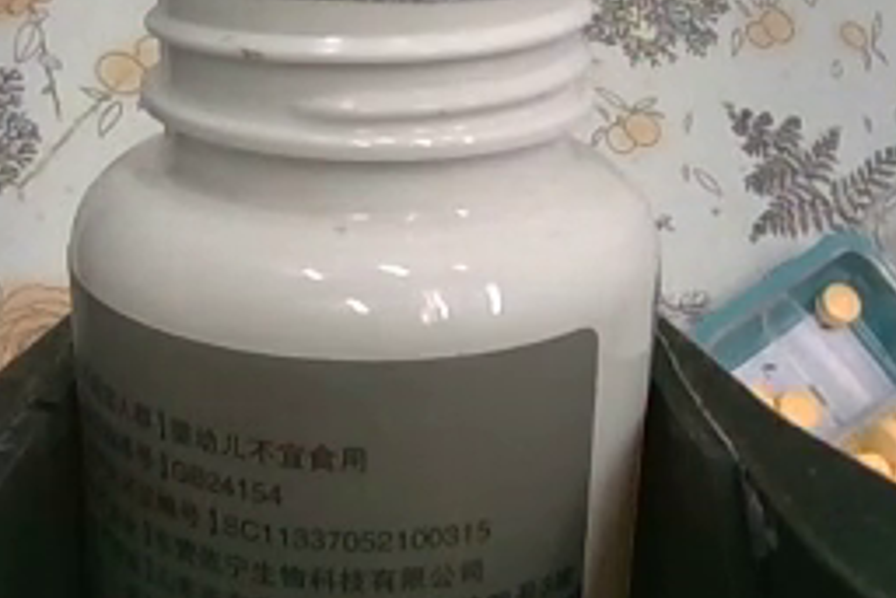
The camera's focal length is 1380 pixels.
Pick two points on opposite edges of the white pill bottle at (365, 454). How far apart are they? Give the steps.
True size ≈ 4.4 cm
Edge pixels: (85, 454), (635, 454)
Size in pixels = 635 - 85 = 550 px
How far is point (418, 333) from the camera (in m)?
0.10
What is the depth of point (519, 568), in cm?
10.5
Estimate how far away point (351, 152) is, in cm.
9.7
